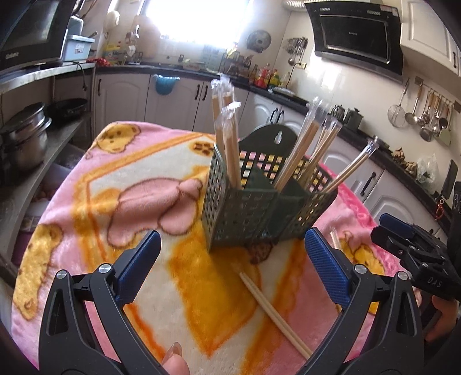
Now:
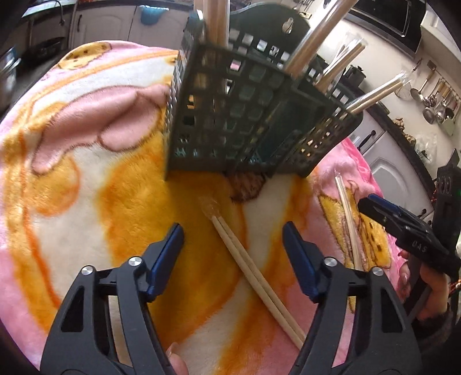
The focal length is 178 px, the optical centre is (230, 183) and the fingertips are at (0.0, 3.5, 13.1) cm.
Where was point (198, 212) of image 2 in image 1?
[231, 271]
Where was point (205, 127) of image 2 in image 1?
[232, 224]
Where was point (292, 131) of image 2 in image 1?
[285, 216]
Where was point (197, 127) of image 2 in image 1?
[227, 225]
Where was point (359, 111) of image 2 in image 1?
[334, 188]
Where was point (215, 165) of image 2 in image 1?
[239, 242]
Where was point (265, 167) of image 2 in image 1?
[271, 238]
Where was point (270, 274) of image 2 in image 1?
[276, 304]
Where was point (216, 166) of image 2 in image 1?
[240, 242]
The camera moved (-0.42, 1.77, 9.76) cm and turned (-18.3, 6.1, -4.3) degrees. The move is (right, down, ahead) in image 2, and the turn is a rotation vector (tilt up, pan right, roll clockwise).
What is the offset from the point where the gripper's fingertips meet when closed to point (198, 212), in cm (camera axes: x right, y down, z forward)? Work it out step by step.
Match in image 1: (231, 271)
Lens distortion: too large to triangulate
Depth by eye ≈ 13.2 cm
Right of the camera = (x − centre x) × depth / focal length = (198 − 230) × 13.2 / 178 = -2.4 cm
Down from the camera = (y − centre y) × depth / focal length = (212 − 183) × 13.2 / 178 = 2.2 cm
From the fingertips = (right, down, depth) − fingertips = (-2.4, 2.2, 13.2) − (0.0, 3.5, 13.1) = (-2.4, -1.3, 0.1) cm
Between the fingers? maybe
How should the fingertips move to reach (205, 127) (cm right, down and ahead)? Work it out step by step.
Match in image 1: (232, 224)
Lens distortion: too large to triangulate
Depth by eye ≈ 11.4 cm
Right of the camera ≈ -1.7 cm
Down from the camera ≈ -3.8 cm
From the fingertips = (right, down, depth) − fingertips = (-1.7, -3.8, 11.4) − (0.0, 3.5, 13.1) = (-1.7, -7.3, -1.7) cm
Between the fingers? no
